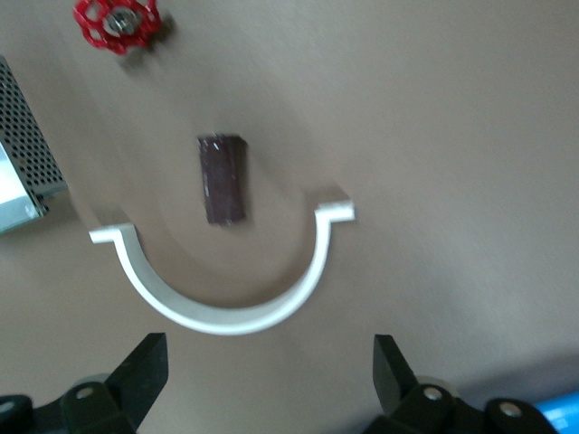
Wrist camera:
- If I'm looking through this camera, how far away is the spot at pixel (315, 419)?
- Around 31 centimeters
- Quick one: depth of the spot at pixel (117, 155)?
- Around 27 centimeters
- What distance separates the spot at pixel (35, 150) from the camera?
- Around 27 centimeters
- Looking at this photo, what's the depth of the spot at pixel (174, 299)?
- Around 28 centimeters
